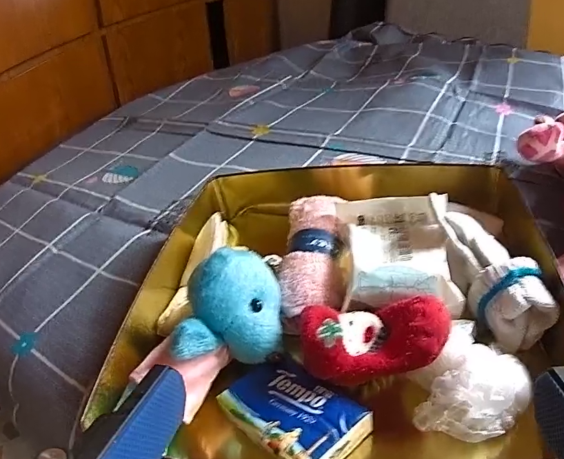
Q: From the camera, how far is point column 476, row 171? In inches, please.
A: 13.8 inches
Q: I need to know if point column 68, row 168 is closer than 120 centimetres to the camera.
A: Yes
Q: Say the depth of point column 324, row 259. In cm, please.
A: 29.6 centimetres
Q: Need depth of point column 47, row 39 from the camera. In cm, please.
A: 73.8 centimetres
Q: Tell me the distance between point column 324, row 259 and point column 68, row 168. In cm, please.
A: 51.7 centimetres
